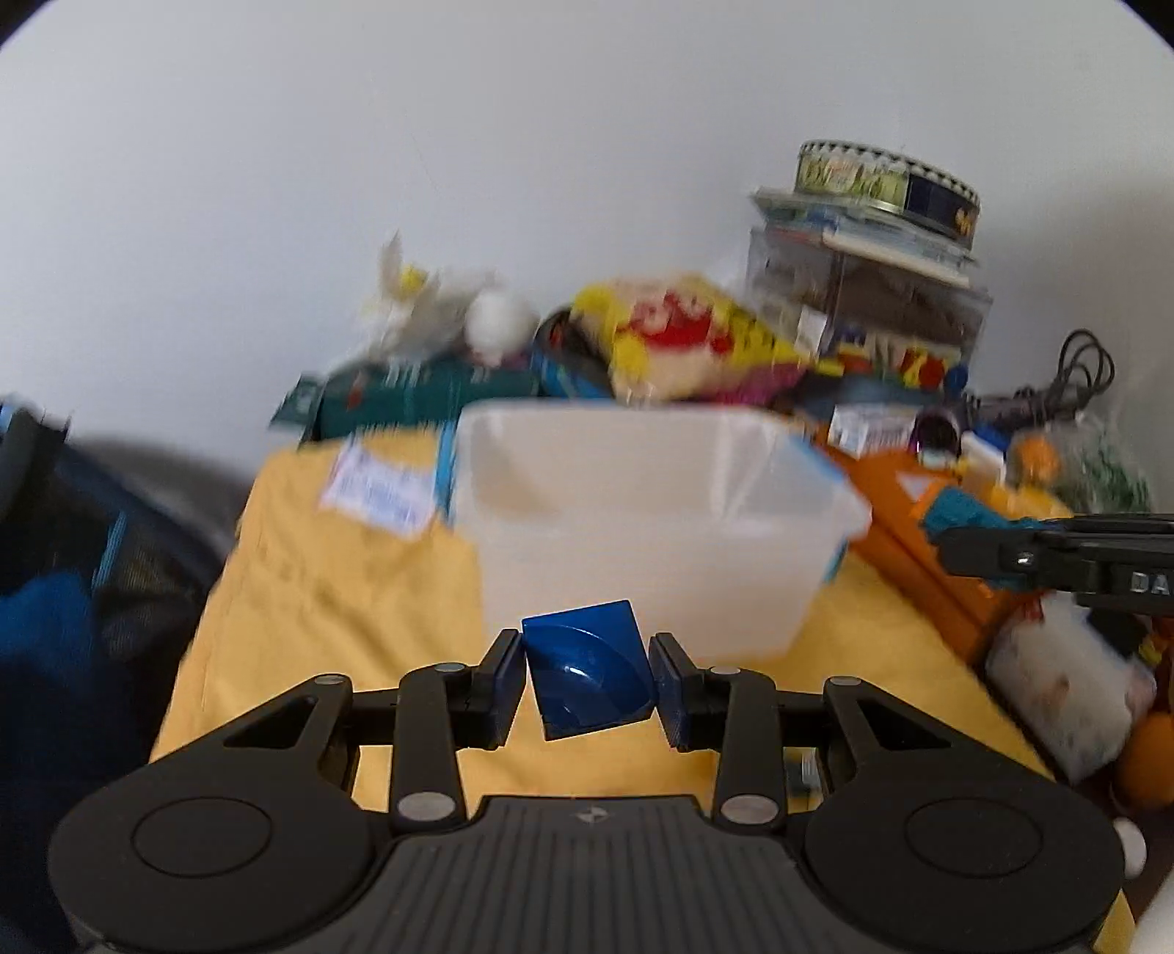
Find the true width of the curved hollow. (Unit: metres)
0.030 m

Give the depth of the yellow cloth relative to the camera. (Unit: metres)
0.414 m

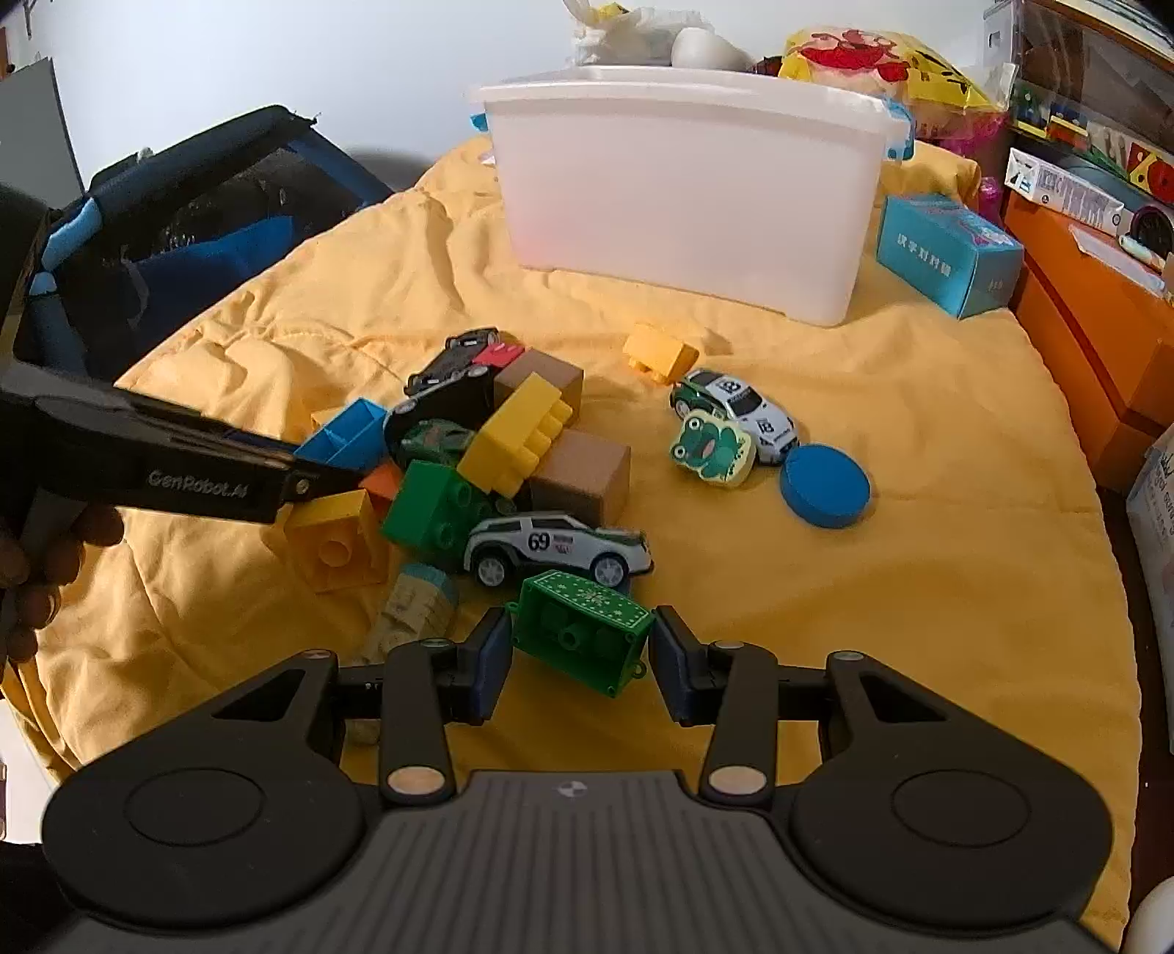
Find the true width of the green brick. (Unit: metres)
0.035 m

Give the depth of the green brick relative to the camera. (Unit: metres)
0.133 m

